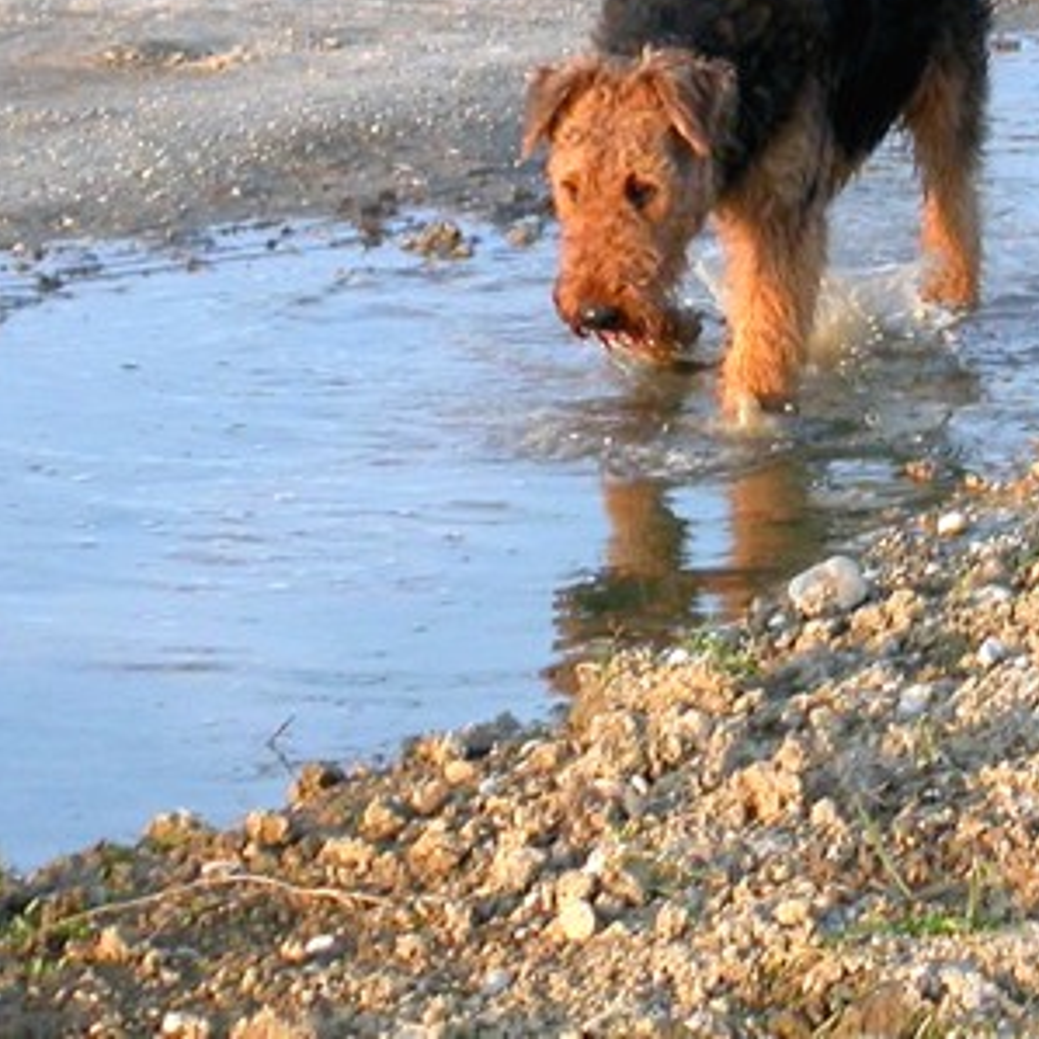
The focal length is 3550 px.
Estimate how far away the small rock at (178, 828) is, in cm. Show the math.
Opposite edges: (141, 834), (207, 824)
Real size ~ 10.9 cm
Size in the image = sqrt((207 - 141)**2 + (834 - 824)**2) = 67 px
Distance from the camera = focal length * real size / size in the image = 3550 * 10.9 / 67 = 577.5 cm
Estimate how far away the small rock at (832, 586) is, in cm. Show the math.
Opposite edges: (785, 588), (870, 588)
Real size ~ 15.8 cm
Size in the image = 870 - 785 = 85 px
Distance from the camera = focal length * real size / size in the image = 3550 * 15.8 / 85 = 659.9 cm
